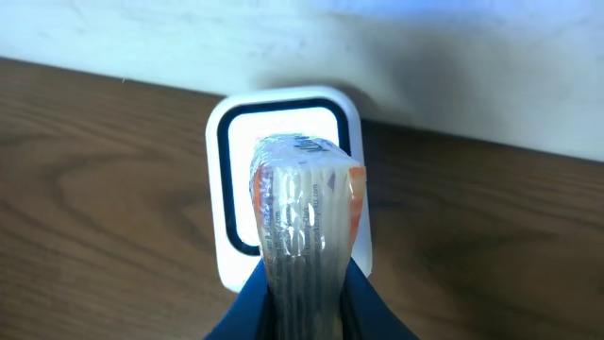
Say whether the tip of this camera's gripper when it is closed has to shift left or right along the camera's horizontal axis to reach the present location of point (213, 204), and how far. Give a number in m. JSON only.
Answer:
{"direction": "left", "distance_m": 0.047}

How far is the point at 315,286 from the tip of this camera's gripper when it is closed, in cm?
3.2

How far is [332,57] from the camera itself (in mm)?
198

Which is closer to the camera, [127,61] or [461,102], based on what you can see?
[461,102]

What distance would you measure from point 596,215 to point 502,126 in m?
0.103

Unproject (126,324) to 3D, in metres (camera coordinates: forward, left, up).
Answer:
(0.221, 0.126, -0.114)

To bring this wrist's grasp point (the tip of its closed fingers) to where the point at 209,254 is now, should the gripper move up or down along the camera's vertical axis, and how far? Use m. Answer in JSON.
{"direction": "down", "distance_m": 0.031}

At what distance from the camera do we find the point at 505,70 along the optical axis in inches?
6.93

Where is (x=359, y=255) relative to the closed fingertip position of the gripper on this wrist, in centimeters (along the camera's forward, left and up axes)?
(7.4, -3.3, -1.3)

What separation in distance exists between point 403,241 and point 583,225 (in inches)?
5.47

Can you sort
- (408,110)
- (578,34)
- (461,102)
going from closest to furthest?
(578,34), (461,102), (408,110)

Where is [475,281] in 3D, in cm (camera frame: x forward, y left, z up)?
(22.3, -12.9, -8.3)

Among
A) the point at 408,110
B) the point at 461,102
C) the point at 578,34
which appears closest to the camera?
the point at 578,34

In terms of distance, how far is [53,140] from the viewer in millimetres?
270

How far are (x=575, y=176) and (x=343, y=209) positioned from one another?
0.922 feet

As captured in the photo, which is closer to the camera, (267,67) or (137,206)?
(267,67)

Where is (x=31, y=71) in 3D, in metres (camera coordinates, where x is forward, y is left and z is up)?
(0.295, 0.260, 0.095)

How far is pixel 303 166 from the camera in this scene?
61mm

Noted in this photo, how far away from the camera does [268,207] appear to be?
0.063 meters

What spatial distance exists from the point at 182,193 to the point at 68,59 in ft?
0.554

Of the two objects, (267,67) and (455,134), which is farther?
(455,134)

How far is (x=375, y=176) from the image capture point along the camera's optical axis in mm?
251

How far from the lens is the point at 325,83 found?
0.741 ft

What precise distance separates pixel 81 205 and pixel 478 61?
1.005ft

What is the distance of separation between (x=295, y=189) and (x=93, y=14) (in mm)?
233

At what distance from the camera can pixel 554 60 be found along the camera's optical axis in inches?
6.38

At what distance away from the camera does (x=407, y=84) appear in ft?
0.683
